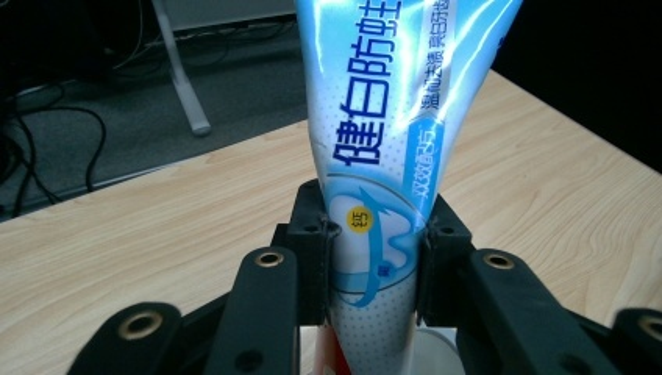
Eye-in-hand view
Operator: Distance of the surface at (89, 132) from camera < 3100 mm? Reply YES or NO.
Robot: YES
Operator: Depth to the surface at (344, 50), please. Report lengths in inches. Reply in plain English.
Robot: The camera sees the surface at (344, 50) at a depth of 3.1 in.
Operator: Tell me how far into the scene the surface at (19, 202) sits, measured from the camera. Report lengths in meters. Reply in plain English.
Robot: Measured from the camera, the surface at (19, 202) is 1.088 m away.
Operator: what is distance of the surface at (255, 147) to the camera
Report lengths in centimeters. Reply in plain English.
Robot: From where the picture was taken, the surface at (255, 147) is about 40.1 cm away.
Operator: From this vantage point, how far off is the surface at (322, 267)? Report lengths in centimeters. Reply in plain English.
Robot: The surface at (322, 267) has a depth from the camera of 8.0 cm.
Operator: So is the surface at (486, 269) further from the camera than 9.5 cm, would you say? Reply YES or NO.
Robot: NO
